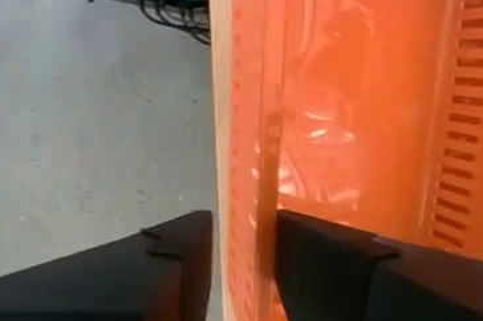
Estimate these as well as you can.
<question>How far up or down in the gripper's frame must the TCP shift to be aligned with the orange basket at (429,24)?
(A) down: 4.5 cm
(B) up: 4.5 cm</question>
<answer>(B)</answer>
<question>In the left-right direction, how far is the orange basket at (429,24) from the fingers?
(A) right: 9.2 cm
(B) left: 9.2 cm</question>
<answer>(A)</answer>
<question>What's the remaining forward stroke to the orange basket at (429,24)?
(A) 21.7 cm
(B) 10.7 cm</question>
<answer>(B)</answer>
